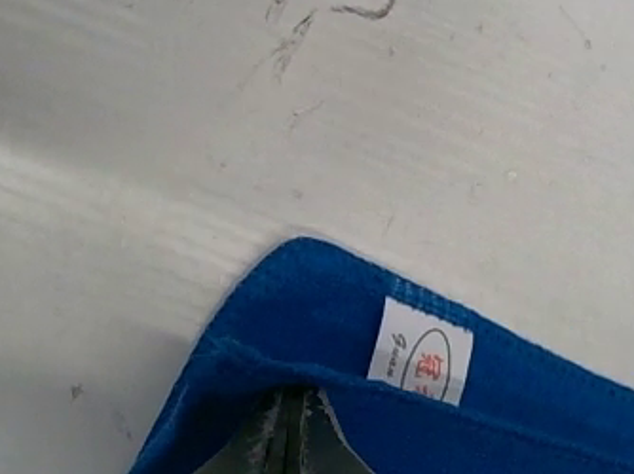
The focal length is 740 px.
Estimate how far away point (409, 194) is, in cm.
17.8
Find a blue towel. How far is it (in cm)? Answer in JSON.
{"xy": [551, 457], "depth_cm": 18.3}
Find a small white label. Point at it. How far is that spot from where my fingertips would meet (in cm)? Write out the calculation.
Where the fingertips would meet: pixel (297, 397), depth ~ 14.8 cm
Small white label: pixel (422, 353), depth ~ 17.5 cm
Forward = object depth - fingertip depth = 17.5 - 14.8 = 2.7 cm
Right of the fingertips ~ 2.8 cm
Down from the fingertips ~ -0.6 cm
Straight-line distance = sqrt(forward**2 + right**2 + down**2) = sqrt(2.7**2 + 2.8**2 + (-0.6)**2) = 3.9 cm
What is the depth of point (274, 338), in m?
0.165
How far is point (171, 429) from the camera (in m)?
0.158
